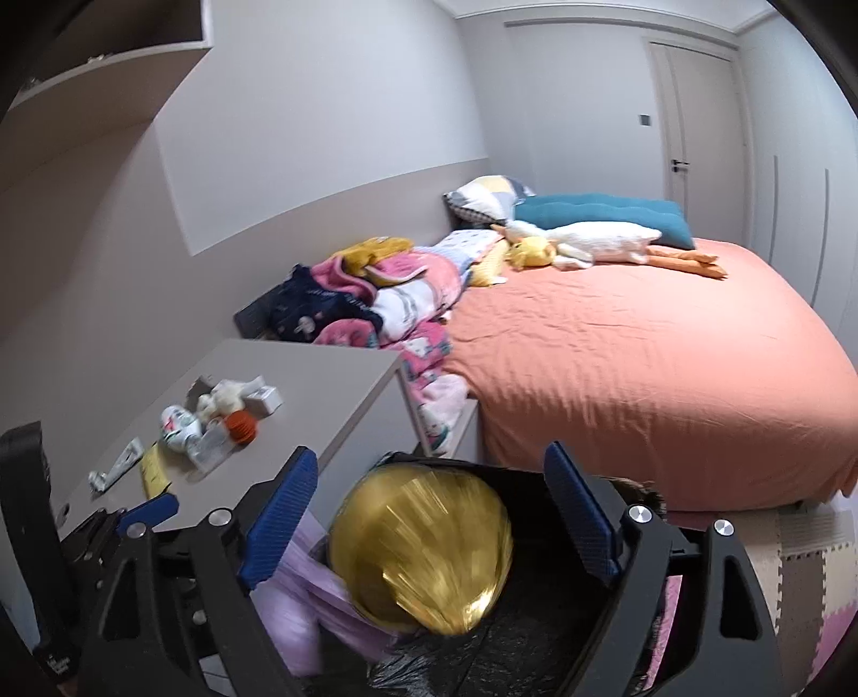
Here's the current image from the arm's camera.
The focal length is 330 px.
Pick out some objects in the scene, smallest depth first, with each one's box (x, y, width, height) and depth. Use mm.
1. white bottle: [186, 421, 50, 53], 340 mm
2. white bottle: [161, 405, 41, 48], 374 mm
3. white plush toy: [211, 380, 34, 37], 388 mm
4. small white box: [244, 386, 39, 32], 398 mm
5. white plush toy: [545, 221, 116, 44], 1298 mm
6. yellow plush toy: [507, 236, 49, 34], 1339 mm
7. teal pillow: [515, 194, 181, 56], 1621 mm

